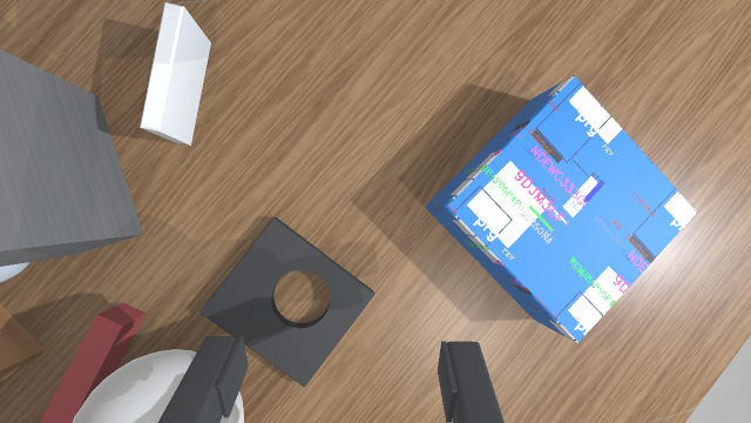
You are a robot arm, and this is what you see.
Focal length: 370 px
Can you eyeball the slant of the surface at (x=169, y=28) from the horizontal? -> 0 deg
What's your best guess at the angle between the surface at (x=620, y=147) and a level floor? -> 0 deg
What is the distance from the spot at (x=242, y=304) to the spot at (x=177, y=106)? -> 10.0 centimetres
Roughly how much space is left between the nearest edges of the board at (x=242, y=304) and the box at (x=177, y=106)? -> 5.7 centimetres
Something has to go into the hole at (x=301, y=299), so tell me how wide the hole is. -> 3.0 centimetres
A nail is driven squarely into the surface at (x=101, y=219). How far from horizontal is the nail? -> 0 deg
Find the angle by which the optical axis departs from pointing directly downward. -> 6 deg
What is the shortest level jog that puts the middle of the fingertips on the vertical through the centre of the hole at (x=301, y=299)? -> 2.1 centimetres
